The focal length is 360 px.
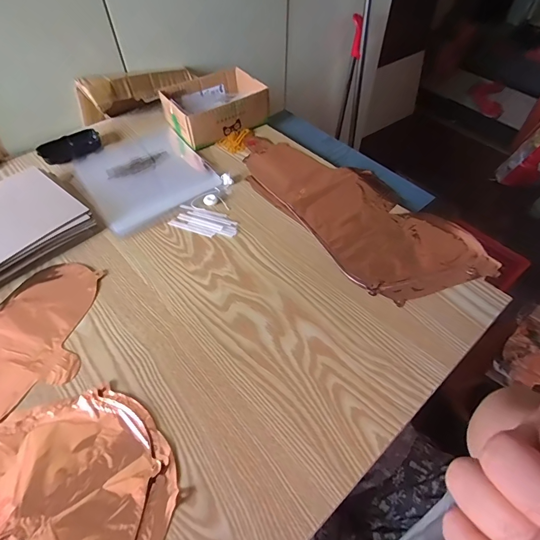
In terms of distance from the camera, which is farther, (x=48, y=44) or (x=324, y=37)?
(x=324, y=37)

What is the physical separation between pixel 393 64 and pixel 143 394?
238.5cm

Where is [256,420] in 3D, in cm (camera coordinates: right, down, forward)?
(-1.5, 16.9, 40.5)

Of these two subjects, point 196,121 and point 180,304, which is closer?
point 180,304

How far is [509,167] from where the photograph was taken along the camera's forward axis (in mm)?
1984

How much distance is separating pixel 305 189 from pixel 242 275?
0.204m

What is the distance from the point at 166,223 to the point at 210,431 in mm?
337

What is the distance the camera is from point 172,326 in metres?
0.477

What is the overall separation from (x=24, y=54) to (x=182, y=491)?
2.814ft

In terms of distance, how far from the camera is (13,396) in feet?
1.392

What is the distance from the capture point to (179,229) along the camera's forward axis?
583mm

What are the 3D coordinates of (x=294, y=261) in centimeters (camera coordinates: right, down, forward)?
(3.7, -1.3, 54.6)

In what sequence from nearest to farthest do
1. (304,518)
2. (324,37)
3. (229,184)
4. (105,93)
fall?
(304,518) < (229,184) < (105,93) < (324,37)

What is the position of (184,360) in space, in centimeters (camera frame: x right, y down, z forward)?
(-10.6, 11.2, 44.8)

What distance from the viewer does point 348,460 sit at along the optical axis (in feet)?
1.243

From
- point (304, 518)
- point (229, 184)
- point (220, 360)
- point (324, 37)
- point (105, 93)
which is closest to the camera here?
point (304, 518)

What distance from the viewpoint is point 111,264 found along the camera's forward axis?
538 mm

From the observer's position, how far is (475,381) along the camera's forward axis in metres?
0.772

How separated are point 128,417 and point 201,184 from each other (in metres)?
0.414

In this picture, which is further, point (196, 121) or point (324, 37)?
point (324, 37)

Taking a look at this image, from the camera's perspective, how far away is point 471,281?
0.520 metres

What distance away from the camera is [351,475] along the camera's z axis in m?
0.370

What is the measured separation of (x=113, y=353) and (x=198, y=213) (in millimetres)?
260
